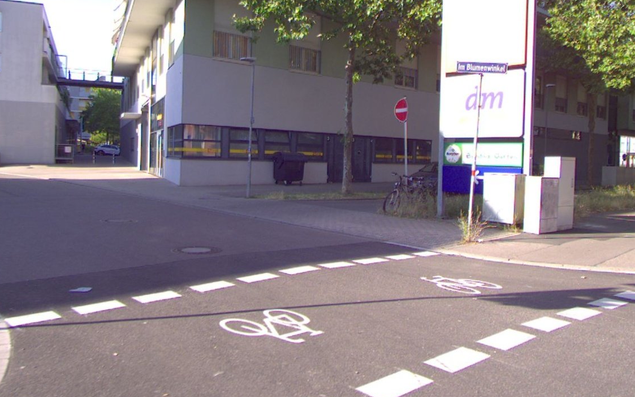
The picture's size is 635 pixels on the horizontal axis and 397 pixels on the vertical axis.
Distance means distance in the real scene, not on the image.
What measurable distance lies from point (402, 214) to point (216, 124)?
1192 cm

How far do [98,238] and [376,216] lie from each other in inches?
260

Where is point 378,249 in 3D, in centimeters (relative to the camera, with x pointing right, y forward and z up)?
(97, 926, -79)

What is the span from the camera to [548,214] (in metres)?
11.7

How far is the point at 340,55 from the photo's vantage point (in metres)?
27.6

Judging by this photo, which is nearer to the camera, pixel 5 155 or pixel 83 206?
pixel 83 206

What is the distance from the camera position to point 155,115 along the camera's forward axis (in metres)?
30.5

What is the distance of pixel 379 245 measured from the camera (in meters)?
9.70

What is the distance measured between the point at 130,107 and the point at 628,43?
3748 cm

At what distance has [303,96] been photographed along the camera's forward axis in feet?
86.2

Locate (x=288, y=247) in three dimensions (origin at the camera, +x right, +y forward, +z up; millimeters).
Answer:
(-470, 9012, -752)

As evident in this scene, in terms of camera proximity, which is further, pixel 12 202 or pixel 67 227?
pixel 12 202

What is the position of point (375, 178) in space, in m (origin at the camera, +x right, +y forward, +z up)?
(3.05, 30.09, 1.02)

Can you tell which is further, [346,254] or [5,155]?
[5,155]

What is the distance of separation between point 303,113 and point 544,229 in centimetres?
1622

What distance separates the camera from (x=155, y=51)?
1182 inches

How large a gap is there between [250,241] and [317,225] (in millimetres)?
2921

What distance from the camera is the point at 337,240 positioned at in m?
10.1

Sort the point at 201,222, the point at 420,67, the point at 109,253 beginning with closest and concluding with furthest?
the point at 109,253, the point at 201,222, the point at 420,67

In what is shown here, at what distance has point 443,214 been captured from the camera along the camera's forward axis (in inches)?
542

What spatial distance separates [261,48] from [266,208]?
11570mm

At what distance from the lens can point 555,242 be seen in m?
10.4

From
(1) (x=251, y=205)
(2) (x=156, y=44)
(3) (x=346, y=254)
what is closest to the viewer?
(3) (x=346, y=254)
